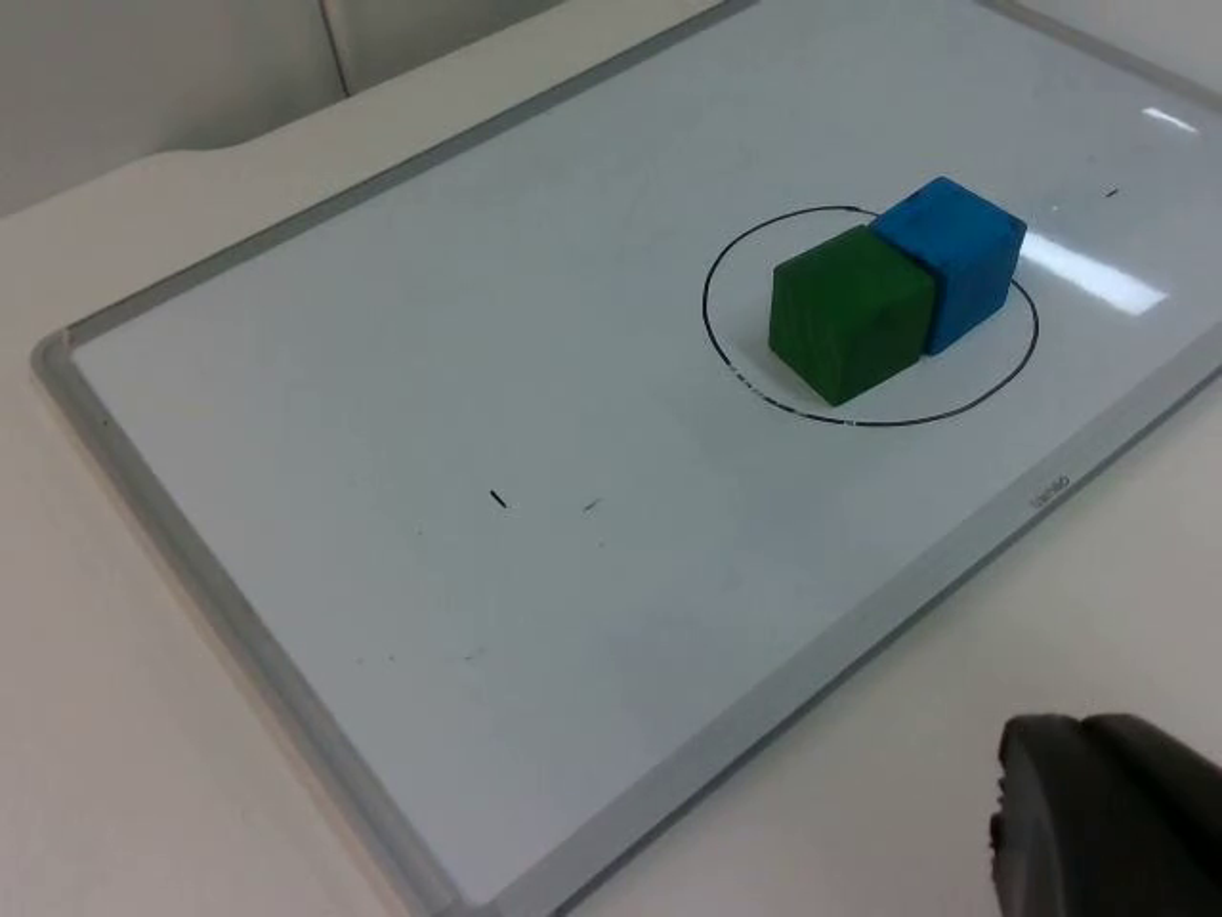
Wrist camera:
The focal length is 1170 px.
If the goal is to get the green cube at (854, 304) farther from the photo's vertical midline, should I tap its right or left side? Left.
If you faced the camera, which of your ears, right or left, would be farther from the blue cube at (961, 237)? Right.
